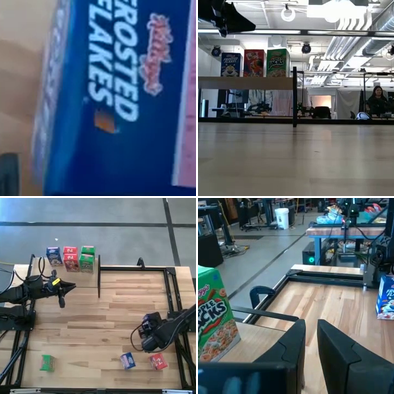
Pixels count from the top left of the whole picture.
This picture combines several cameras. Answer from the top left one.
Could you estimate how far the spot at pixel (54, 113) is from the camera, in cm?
About 10.0 cm
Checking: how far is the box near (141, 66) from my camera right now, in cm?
About 10.2 cm
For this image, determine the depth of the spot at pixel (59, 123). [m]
About 0.097 m
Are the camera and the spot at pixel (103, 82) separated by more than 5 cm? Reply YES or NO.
YES
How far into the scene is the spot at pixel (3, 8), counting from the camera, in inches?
About 8.7 in
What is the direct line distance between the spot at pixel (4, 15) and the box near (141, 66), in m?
About 0.138 m
